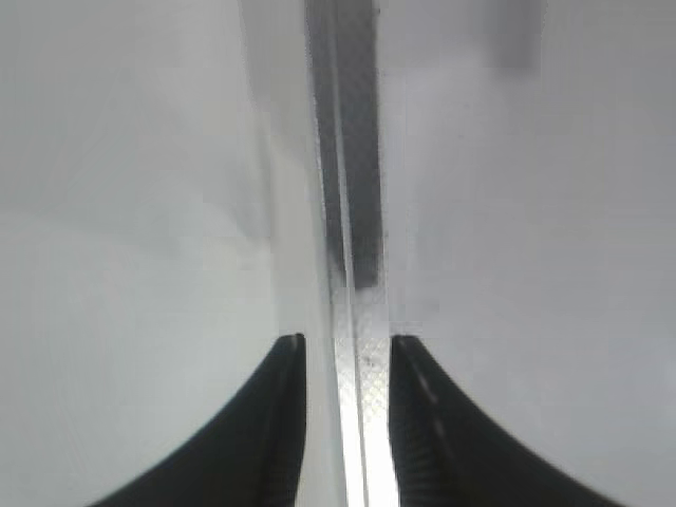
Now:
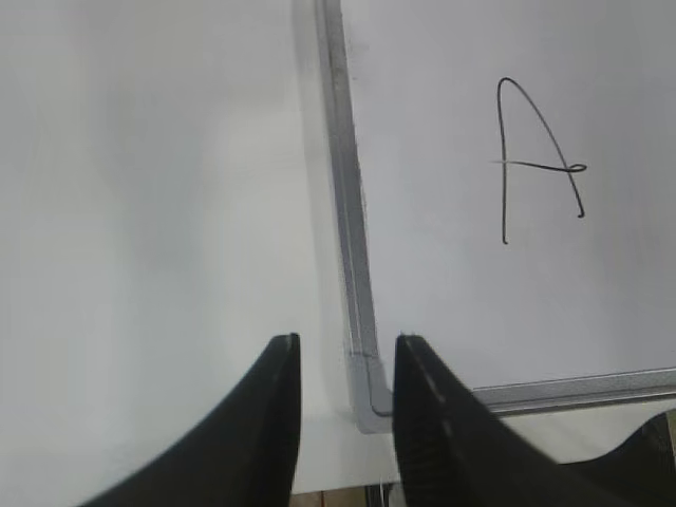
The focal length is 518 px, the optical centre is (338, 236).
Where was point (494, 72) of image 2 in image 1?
out of view
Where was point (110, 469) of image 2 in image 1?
out of view
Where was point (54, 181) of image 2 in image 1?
out of view
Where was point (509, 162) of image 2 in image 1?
out of view
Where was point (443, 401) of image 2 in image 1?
on the gripper
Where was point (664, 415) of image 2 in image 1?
out of view
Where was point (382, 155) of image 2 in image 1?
out of view
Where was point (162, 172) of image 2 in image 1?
out of view
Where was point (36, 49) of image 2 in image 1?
out of view
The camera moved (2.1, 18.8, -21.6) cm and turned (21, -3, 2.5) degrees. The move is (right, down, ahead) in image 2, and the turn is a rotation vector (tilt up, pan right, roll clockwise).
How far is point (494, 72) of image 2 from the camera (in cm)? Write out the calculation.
Match in image 1: out of view, so can't triangulate
Depth ≈ 33.9 cm
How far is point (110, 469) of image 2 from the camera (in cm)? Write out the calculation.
Match in image 1: out of view, so can't triangulate
Depth ≈ 31.0 cm
